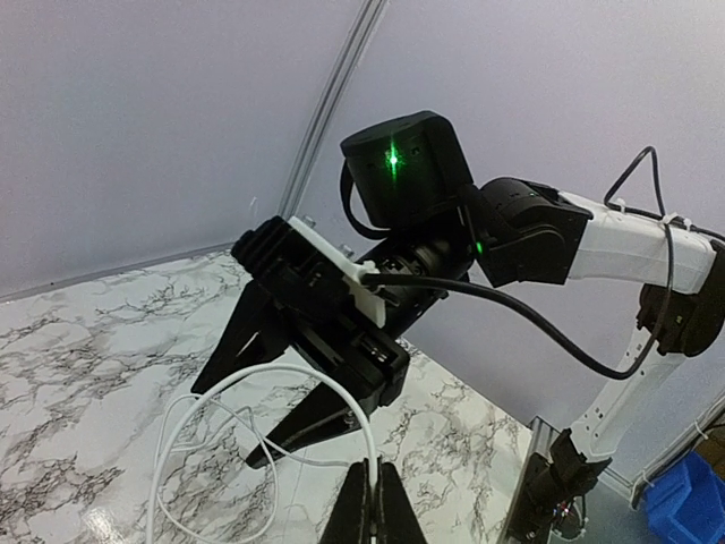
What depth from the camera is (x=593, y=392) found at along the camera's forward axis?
25.03 inches

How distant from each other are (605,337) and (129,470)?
2.475 ft

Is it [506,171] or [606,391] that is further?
[506,171]

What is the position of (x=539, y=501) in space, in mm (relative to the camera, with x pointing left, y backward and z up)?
(-258, -475, -337)

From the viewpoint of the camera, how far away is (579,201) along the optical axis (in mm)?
263

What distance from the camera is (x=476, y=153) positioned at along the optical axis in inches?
26.06

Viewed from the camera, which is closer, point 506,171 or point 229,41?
point 229,41

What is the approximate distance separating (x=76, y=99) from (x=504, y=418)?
0.857 m

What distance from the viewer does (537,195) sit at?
0.794 feet

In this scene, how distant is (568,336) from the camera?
645 mm

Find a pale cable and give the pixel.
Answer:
[272, 367]

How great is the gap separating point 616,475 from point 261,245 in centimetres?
84.6

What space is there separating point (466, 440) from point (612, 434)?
0.796 ft

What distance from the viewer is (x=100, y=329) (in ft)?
1.452

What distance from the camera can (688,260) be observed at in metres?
0.260

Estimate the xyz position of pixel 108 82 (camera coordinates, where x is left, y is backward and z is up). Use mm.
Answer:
(352, -384, 265)

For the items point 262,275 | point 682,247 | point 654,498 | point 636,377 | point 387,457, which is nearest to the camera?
point 262,275

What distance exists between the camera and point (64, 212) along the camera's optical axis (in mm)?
432
